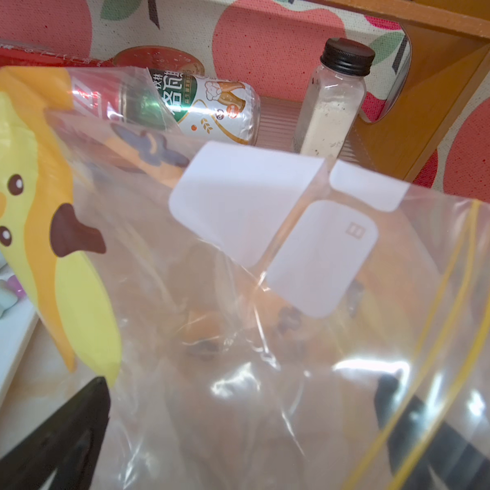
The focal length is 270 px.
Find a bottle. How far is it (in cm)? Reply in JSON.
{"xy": [337, 87], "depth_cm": 23.5}
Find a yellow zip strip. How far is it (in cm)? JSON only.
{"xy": [413, 458], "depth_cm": 8.0}
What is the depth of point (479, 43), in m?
0.209
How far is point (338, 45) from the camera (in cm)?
22.6
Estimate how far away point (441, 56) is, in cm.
24.4
